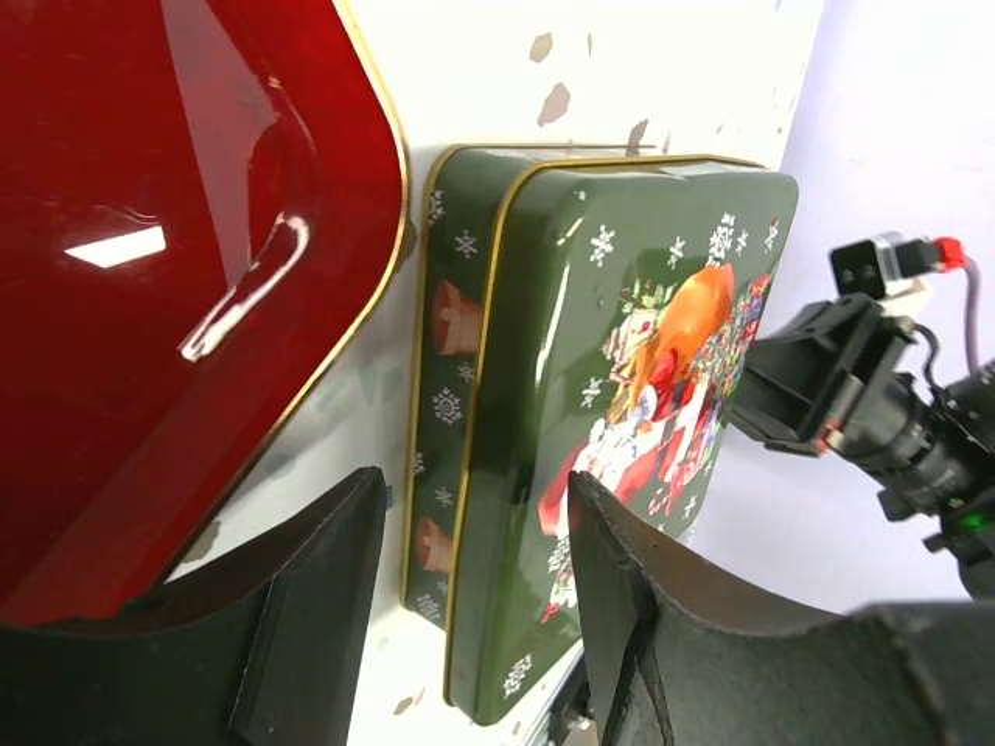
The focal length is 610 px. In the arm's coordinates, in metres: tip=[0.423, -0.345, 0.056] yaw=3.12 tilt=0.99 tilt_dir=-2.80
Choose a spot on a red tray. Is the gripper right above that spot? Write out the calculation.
Red tray: pixel (205, 193)
Spot straight below the gripper: (354, 421)
Error right in the picture: about -0.031 m
Error up in the picture: about 0.069 m
Picture right, in the arm's axes = (cos(yaw), sin(yaw)) = (cos(3.12), sin(3.12)) = (-1.000, 0.022)
Picture up, in the arm's axes = (-sin(yaw), cos(yaw)) = (-0.022, -1.000)
Move = error right * picture right + error up * picture up = -0.031 * (-1.000, 0.022) + 0.069 * (-0.022, -1.000) = (0.029, -0.070) m
Target = tip + move = (0.423, -0.345) + (0.029, -0.070) = (0.452, -0.415) m
Distance to move = sqrt(0.029^2 + (-0.070)^2) = 0.076 m
Lined up (within 0.02 m)? 0.076 >= 0.02, so no
